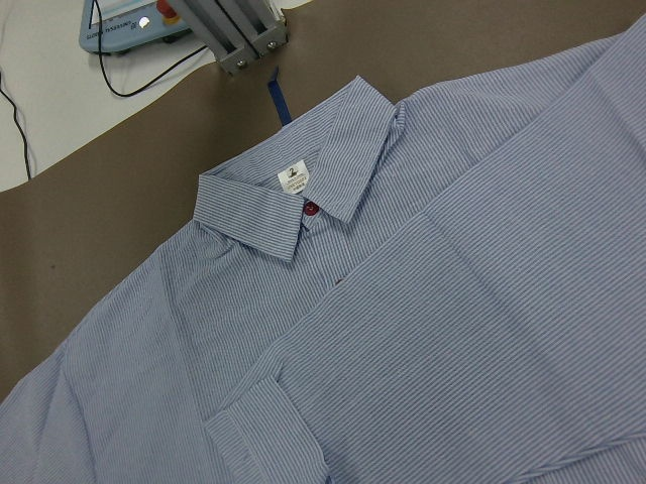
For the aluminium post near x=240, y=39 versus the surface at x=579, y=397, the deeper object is the aluminium post near x=240, y=39.
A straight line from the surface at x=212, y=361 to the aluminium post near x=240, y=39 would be 276mm long.
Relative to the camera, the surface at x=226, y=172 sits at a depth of 419mm.
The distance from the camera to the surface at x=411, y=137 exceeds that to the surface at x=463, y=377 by 62mm.
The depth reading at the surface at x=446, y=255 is 327mm.
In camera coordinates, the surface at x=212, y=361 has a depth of 377mm.
